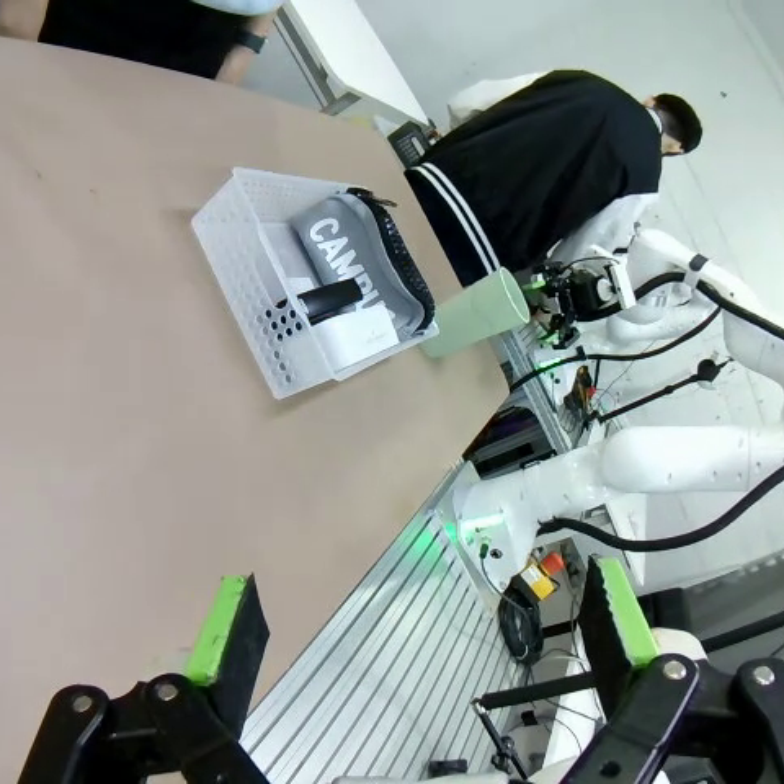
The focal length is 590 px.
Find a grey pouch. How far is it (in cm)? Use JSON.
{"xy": [350, 236], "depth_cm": 68.5}
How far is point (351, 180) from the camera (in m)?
0.905
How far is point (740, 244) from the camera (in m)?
2.470
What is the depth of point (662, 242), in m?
1.016
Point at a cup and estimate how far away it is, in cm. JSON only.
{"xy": [492, 306], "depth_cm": 79.2}
